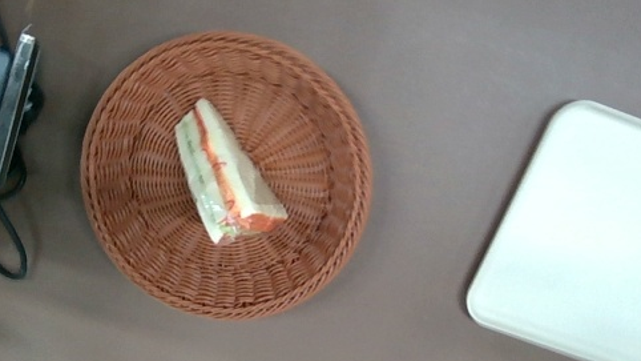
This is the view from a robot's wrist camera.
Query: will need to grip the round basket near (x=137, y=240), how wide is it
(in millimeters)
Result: 291mm
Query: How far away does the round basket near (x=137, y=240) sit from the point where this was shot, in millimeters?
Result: 566mm
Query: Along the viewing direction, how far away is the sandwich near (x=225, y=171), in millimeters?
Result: 468mm
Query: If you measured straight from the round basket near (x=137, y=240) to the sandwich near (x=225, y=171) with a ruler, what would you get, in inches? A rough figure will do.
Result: 6in
